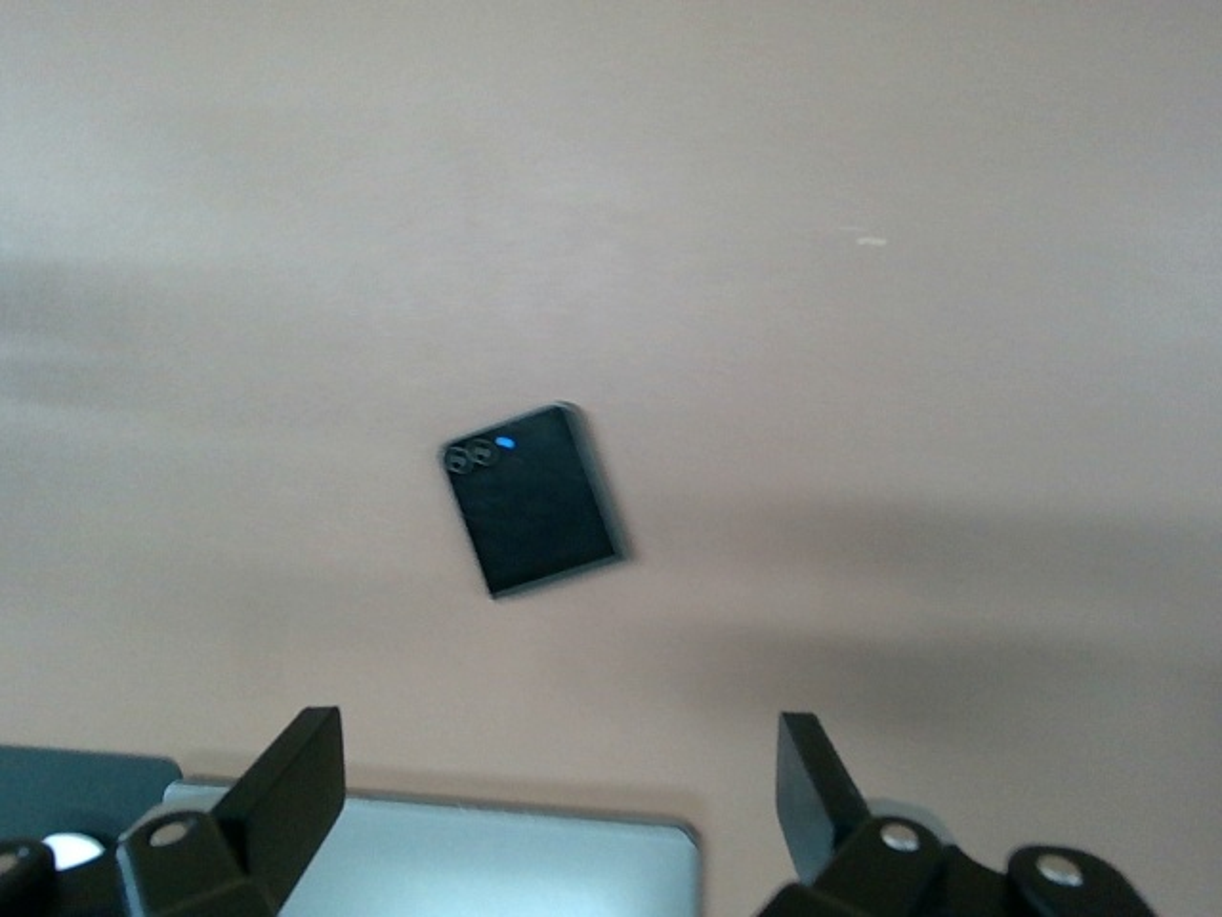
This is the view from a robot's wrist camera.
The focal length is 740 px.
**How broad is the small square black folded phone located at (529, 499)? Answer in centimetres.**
7.3 centimetres

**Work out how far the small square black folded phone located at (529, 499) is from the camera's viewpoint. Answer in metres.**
0.363 metres

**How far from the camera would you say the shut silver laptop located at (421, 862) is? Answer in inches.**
15.5 inches

